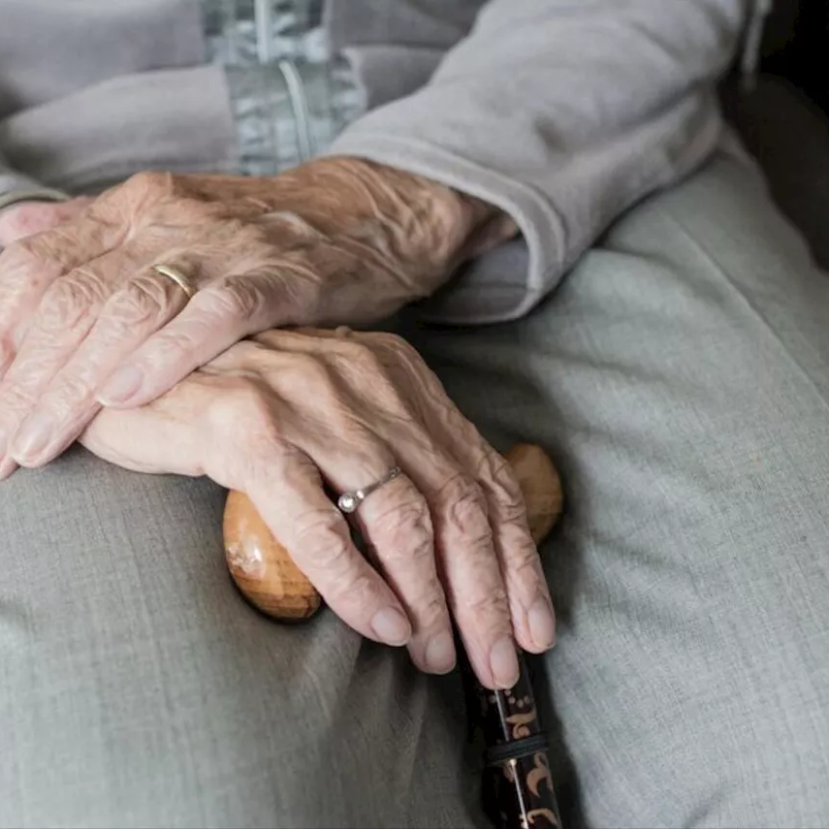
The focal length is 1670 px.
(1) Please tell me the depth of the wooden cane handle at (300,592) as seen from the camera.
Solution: 22.2 in
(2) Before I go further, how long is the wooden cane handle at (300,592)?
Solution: 4.5 in
